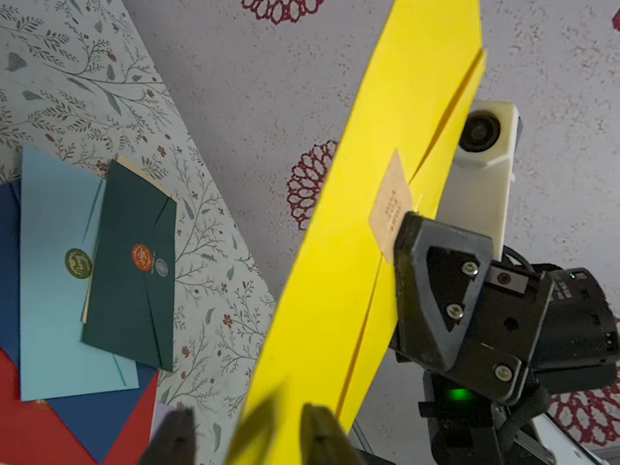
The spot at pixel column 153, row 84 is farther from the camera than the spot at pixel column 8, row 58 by nine inches.
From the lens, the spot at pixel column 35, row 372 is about eleven inches away.
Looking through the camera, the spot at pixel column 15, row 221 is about twelve inches away.
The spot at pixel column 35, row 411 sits ten inches from the camera.
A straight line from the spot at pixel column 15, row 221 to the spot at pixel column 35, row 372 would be five inches long.
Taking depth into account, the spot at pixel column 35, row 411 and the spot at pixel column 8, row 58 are thirteen inches apart.
